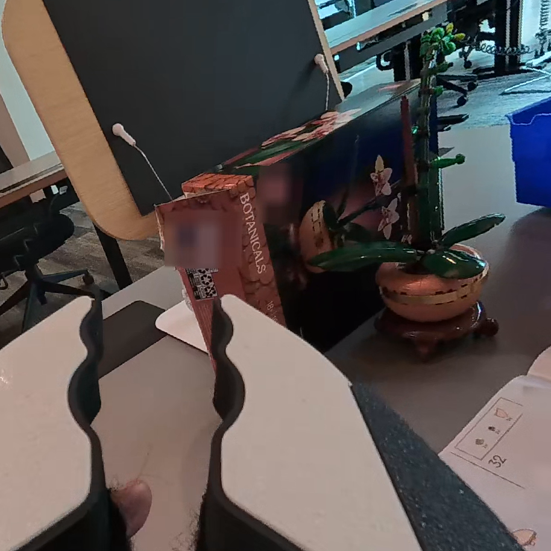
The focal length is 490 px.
(1) Which is the more faraway one, the spot at pixel (275, 38) or the half-built lego orchid at (430, 257)?
a. the spot at pixel (275, 38)
b. the half-built lego orchid at (430, 257)
Solution: a. the spot at pixel (275, 38)
(2) If you stretched a string from the spot at pixel (497, 193) straight to the spot at pixel (218, 525), how long would it be?
a. 48.9 centimetres
b. 32.6 centimetres
c. 73.4 centimetres
d. 21.7 centimetres
Solution: c. 73.4 centimetres
(3) Which of the spot at pixel (218, 525) and the spot at pixel (242, 288) is at the front, depth-wise?
a. the spot at pixel (218, 525)
b. the spot at pixel (242, 288)
Solution: a. the spot at pixel (218, 525)
(4) I'd like to know which is nearer the camera: the spot at pixel (497, 193) or the spot at pixel (447, 140).
a. the spot at pixel (447, 140)
b. the spot at pixel (497, 193)
Solution: b. the spot at pixel (497, 193)
